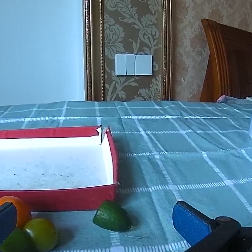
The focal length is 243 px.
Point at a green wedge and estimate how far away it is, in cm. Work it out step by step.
Pixel: (112, 215)
Edges: (97, 209), (130, 226)
Size in the image = sqrt((130 - 97)^2 + (226 - 209)^2) = 37 px
True size ≈ 3.8 cm
Depth = focal length * true size / size in the image = 243 * 3.8 / 37 = 25.0 cm
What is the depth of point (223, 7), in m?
1.048
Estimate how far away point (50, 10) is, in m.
0.852
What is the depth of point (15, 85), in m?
0.927
